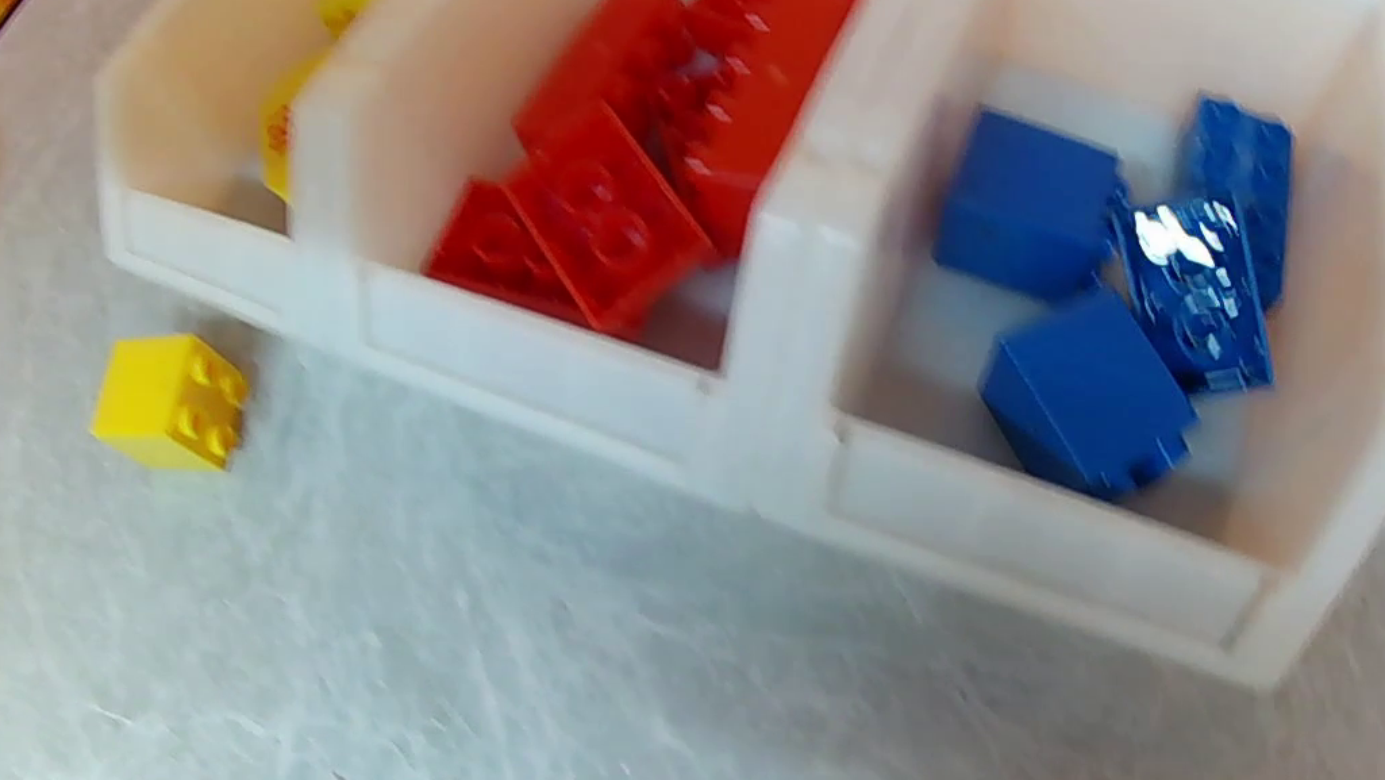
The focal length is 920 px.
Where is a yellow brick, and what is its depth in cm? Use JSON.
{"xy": [170, 402], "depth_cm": 20.4}
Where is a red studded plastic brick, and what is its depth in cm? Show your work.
Position in the image: (615, 229)
Edges: (550, 259), (661, 177)
Size in pixels = √((661 − 550)² + (259 − 177)²) = 138 px
True size ≈ 3.1 cm
Distance from the camera = focal length × true size ÷ size in pixels = 920 × 3.1 ÷ 138 = 20.7 cm
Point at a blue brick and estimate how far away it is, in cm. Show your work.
Position in the image: (1035, 195)
Edges: (953, 183), (1110, 235)
Size in pixels = √((1110 − 953)² + (235 − 183)²) = 165 px
True size ≈ 4.0 cm
Distance from the camera = focal length × true size ÷ size in pixels = 920 × 4.0 ÷ 165 = 22.3 cm
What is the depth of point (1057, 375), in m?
0.192
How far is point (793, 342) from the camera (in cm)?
16.7
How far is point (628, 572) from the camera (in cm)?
21.6
